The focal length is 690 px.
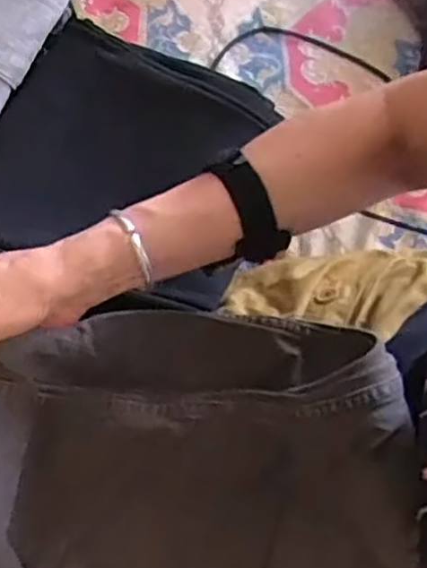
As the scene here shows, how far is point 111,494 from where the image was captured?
471 mm

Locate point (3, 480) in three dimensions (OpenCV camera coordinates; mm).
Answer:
(-129, 119, 424)

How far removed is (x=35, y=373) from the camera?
1.741ft

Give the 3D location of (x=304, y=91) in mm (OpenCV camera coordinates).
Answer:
(93, -200, 712)

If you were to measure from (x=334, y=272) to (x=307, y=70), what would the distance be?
259 mm

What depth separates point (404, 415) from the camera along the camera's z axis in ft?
1.354

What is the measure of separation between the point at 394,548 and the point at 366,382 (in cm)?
8.6

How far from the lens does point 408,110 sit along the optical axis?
0.396m

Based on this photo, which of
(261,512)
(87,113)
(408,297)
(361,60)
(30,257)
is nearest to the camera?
(30,257)

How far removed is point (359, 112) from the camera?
0.407m

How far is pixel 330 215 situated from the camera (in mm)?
445

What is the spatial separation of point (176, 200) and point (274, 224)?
0.065 meters

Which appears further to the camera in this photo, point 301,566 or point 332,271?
point 332,271

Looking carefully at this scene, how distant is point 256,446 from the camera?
459 mm

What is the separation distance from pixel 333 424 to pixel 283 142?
0.168 meters

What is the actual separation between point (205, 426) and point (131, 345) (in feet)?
0.266

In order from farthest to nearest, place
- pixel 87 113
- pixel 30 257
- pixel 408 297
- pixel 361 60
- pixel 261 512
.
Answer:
pixel 361 60, pixel 87 113, pixel 408 297, pixel 261 512, pixel 30 257

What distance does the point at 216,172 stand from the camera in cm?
42.7

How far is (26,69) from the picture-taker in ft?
1.905

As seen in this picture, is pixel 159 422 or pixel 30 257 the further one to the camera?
pixel 159 422

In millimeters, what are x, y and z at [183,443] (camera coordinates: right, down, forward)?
(-22, 105, 475)

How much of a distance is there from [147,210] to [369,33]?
0.424 metres

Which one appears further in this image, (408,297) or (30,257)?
(408,297)
